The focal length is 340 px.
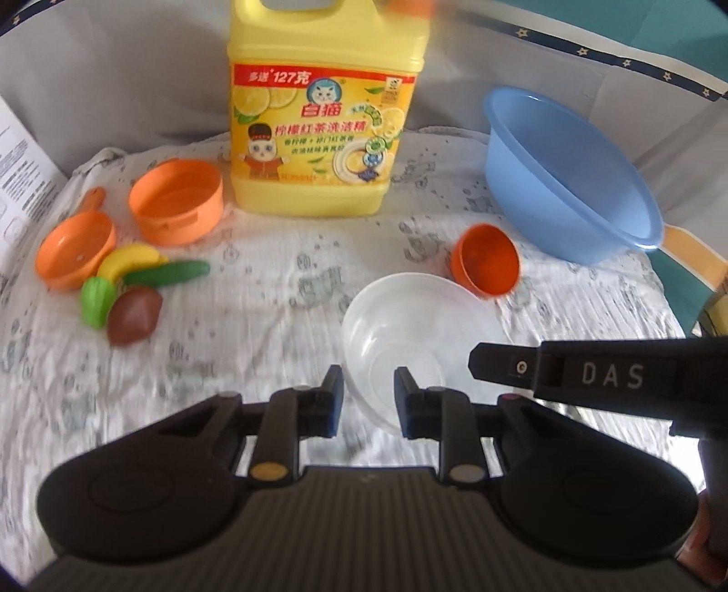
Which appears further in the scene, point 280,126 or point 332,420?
point 280,126

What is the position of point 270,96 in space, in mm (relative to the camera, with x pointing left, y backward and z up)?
(70, -210, 143)

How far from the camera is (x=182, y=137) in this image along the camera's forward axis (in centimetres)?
36.0

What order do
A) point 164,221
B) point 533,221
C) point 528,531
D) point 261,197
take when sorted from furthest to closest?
point 533,221, point 261,197, point 164,221, point 528,531

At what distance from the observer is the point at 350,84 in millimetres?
212

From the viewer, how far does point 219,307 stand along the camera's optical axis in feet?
0.780

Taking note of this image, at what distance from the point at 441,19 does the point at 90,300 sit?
46.2cm

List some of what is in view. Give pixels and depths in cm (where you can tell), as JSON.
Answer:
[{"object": "toy pan", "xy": [75, 255]}, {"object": "small orange bowl", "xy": [487, 262], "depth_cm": 29.1}, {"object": "orange pot", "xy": [178, 201], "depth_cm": 28.4}, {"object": "blue basin", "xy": [569, 182]}, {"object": "printed cloth", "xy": [255, 319], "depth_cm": 23.8}, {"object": "yellow detergent bottle", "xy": [319, 137], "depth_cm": 24.3}]

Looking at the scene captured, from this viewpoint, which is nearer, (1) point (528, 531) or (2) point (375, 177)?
(1) point (528, 531)

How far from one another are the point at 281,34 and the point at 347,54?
0.049m

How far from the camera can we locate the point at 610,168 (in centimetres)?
37.5

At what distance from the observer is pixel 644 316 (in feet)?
1.068

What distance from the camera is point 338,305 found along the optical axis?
10.13 inches

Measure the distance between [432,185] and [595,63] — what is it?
31.9 centimetres

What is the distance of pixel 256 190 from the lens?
28.0cm

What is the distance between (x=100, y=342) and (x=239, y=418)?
0.202 meters

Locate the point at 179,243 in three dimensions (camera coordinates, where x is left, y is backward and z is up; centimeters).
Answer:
(16.0, -25.5, 4.2)

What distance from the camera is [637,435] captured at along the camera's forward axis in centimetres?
22.5
